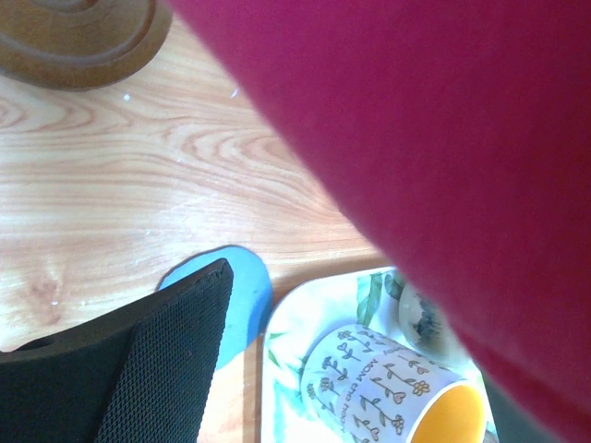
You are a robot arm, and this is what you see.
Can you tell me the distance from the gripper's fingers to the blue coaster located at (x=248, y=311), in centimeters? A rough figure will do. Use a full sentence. The blue coaster located at (x=248, y=311) lies roughly 16 centimeters from the fingertips.
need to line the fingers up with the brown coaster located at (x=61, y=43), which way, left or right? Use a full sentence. Relative to my fingers, the brown coaster located at (x=61, y=43) is on my left.
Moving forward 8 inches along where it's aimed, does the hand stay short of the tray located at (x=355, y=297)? Nope
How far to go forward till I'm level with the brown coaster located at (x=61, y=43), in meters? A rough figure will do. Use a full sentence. The fingertips would draw level with the brown coaster located at (x=61, y=43) after a forward move of 0.11 meters.
